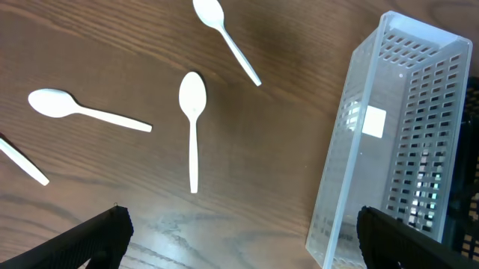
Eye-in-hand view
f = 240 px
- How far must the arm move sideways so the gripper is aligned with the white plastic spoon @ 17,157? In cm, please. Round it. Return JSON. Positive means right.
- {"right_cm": -29}
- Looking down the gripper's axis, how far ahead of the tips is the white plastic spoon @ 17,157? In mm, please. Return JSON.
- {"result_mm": 197}
